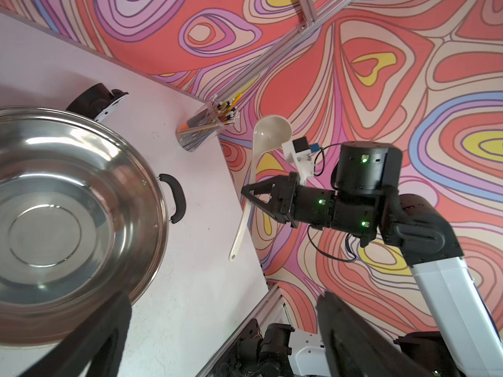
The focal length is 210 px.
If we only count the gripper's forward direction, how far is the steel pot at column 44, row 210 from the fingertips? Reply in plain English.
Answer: Measured along the approach axis, the fingertips are short of the steel pot at column 44, row 210 by 0.21 m.
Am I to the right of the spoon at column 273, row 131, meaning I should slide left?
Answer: no
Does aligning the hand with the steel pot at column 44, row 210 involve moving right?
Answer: no
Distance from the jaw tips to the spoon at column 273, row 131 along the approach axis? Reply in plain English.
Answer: The gripper's remaining advance to be level with the spoon at column 273, row 131 is 0.37 m.
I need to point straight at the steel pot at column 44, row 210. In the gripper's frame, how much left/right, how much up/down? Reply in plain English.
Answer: To center the steel pot at column 44, row 210 on the tool axis, the gripper moves 0.28 m to the left and 0.09 m down.
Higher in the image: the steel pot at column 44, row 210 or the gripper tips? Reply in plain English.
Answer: The steel pot at column 44, row 210 is higher in the image.
